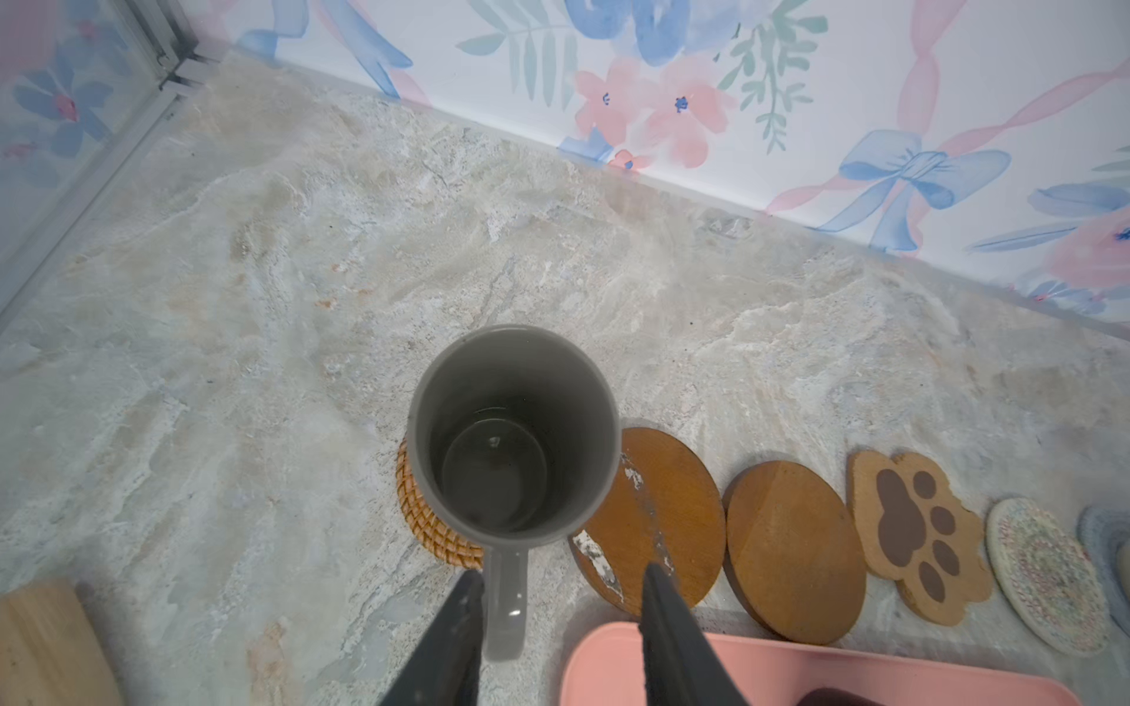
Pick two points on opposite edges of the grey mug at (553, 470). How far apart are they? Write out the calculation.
Physical size ≈ 7.0 cm
Opposite edges: (438, 516), (620, 445)
Apparent size = sqrt((620 - 438)^2 + (516 - 445)^2) = 195 px
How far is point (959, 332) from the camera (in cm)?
41.2
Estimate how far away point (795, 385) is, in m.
0.337
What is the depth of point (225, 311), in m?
0.257
